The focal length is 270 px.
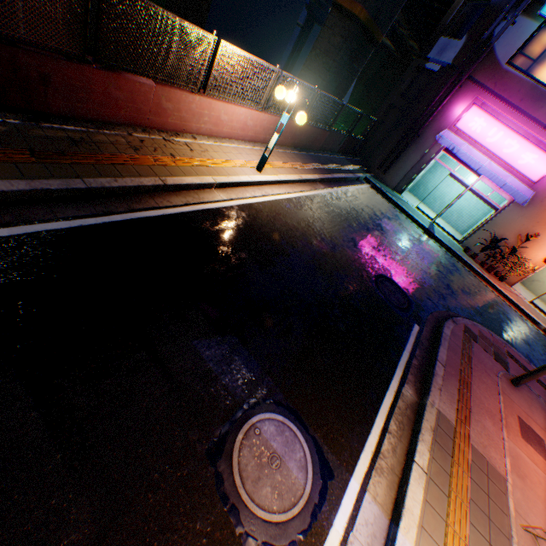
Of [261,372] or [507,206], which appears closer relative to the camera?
[261,372]

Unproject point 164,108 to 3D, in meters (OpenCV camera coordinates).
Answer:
(-2.52, -3.80, 6.32)

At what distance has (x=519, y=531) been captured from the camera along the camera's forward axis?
4.00 m

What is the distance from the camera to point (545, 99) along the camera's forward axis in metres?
11.6

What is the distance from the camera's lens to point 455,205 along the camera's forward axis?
1725 centimetres

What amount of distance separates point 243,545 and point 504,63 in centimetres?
1843

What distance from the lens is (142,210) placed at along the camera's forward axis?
16.0ft

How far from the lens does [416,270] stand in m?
9.81

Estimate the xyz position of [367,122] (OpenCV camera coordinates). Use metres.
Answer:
(13.93, -22.25, 40.34)

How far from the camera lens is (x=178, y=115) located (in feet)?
22.0

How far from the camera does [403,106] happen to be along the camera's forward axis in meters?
15.4

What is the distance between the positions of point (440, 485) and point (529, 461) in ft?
9.70

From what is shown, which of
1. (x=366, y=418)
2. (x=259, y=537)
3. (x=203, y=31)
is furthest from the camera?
(x=203, y=31)

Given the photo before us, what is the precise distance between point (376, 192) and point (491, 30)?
777 cm

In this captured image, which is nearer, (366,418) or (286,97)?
(366,418)

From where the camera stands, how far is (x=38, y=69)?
14.4 ft

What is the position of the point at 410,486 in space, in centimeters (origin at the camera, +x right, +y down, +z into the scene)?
(181, 281, 360)

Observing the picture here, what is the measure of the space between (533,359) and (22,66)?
1547 centimetres

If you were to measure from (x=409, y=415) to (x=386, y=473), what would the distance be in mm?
1285

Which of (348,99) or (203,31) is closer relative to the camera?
(203,31)

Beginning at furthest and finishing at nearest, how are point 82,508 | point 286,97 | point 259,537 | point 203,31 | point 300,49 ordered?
point 300,49 > point 286,97 > point 203,31 > point 259,537 > point 82,508

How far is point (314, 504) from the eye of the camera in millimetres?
3084

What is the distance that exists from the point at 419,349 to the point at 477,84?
13748 millimetres
